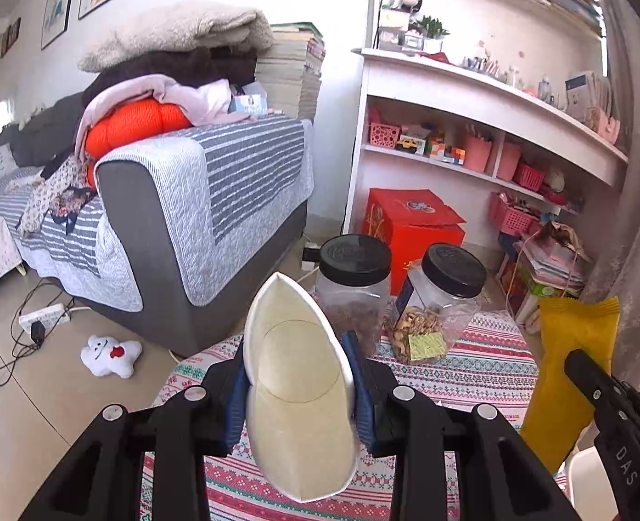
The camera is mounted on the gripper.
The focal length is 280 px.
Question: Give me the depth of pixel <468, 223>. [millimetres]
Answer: Estimated at 1143 mm.

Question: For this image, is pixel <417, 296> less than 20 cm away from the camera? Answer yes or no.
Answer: no

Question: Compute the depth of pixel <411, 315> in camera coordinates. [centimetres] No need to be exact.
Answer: 38 cm, roughly.

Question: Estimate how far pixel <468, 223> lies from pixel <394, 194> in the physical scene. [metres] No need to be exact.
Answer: About 0.42 m apart.

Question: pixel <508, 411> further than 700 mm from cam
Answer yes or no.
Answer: no

